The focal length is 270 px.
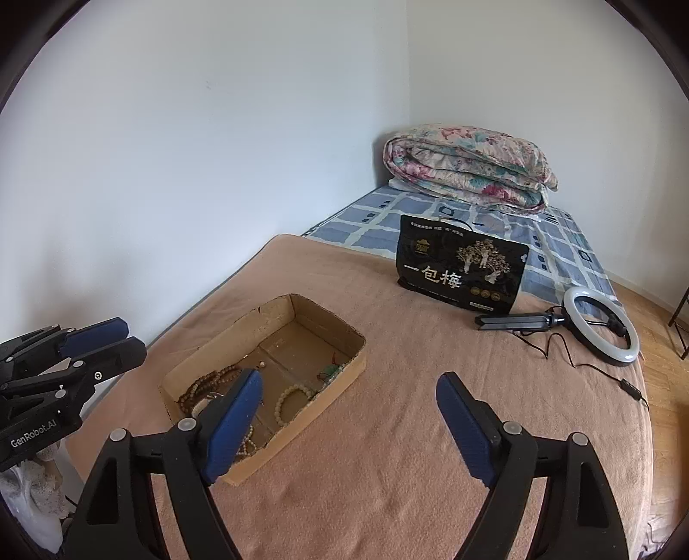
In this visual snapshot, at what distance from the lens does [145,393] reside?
333 millimetres

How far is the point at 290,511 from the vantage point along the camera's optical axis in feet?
0.73

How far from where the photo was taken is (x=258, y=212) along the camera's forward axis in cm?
60.9

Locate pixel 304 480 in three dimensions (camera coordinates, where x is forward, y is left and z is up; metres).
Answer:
(0.255, 0.049, -0.212)

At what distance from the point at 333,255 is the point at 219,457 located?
57.5cm

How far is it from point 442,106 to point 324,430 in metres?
1.58

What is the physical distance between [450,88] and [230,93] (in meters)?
1.26

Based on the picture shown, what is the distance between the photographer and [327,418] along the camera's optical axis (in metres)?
0.32

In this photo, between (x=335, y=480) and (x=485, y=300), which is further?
(x=485, y=300)

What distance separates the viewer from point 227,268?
0.57 metres

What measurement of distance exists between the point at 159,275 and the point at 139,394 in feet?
0.75

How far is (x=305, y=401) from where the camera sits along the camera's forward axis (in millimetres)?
334

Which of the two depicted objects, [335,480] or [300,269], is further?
[300,269]

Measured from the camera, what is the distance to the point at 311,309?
0.41 m

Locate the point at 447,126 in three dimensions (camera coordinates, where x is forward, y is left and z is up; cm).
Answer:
(87.7, -42.1, 71.9)

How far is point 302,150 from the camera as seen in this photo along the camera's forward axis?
2.167 feet

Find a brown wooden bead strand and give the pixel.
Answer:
(207, 381)

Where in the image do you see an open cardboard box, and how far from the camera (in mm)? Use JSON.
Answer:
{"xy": [338, 381], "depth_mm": 313}

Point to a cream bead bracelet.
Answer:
[293, 399]

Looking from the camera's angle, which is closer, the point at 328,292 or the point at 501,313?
the point at 501,313
